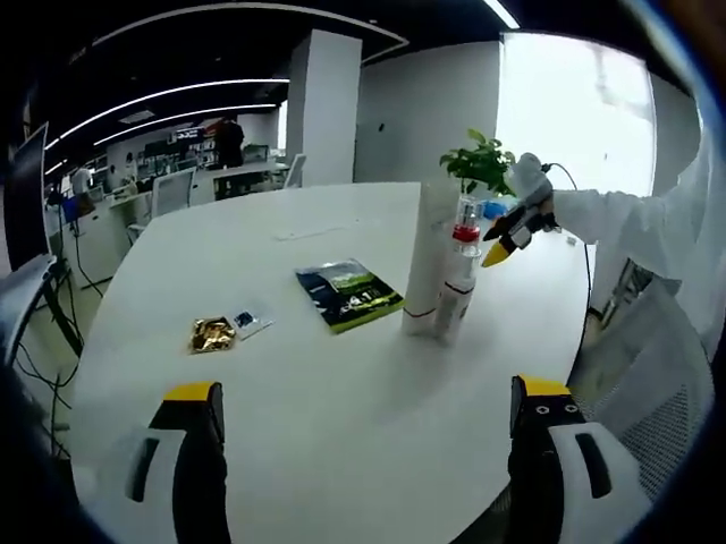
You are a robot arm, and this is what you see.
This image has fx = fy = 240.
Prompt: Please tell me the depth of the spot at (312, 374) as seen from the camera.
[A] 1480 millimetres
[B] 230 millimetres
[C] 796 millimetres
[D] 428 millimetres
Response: B

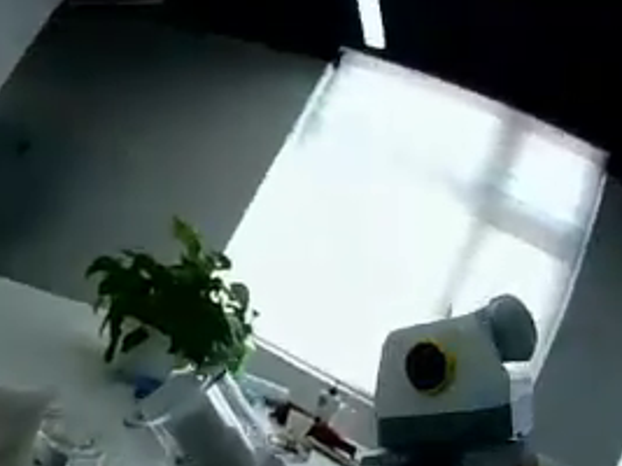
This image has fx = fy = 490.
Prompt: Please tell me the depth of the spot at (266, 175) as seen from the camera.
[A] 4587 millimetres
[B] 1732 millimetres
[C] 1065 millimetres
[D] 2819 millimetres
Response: D

